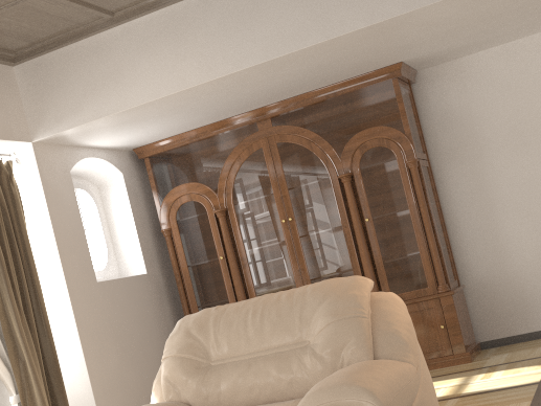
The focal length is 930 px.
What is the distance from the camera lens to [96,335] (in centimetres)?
667

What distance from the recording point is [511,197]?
7.39m

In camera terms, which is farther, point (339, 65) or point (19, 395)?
point (339, 65)

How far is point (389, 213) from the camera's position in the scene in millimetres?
7157

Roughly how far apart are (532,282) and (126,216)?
3.31 m

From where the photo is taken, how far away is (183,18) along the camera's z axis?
6.15 m

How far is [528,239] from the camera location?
7347 millimetres

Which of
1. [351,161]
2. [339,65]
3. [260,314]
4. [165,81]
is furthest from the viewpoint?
[351,161]

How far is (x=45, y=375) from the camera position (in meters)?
6.20

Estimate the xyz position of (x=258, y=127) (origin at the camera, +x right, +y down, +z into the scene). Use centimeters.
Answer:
(-9, -60, 751)

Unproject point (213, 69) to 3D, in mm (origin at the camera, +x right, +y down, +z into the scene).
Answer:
(-367, -858, 6077)

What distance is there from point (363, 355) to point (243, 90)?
3.30m

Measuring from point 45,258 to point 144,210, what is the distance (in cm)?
148

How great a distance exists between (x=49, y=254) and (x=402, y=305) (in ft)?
10.8

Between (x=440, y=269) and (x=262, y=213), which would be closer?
(x=440, y=269)

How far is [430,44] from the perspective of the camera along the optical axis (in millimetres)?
6730

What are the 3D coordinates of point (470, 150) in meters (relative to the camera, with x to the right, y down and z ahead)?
(1.58, -0.41, 7.50)

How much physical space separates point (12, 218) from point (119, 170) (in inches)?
58.9

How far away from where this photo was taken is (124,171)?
25.3 ft

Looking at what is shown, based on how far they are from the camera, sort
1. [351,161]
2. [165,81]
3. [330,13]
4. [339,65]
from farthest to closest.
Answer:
[351,161] → [339,65] → [165,81] → [330,13]

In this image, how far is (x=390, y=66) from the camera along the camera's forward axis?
23.3ft

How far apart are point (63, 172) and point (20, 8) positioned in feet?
4.98

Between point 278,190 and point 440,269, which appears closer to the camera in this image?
point 440,269
